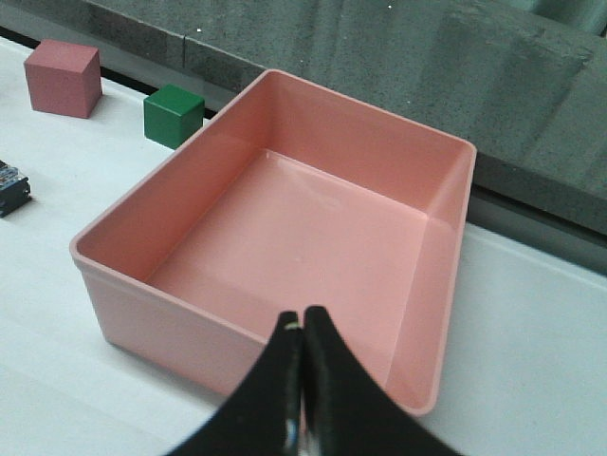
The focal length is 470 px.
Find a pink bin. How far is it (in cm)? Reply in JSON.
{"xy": [310, 197], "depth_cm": 52.7}
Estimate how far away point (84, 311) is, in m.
0.37
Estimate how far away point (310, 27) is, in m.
0.65
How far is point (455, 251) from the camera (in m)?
0.37
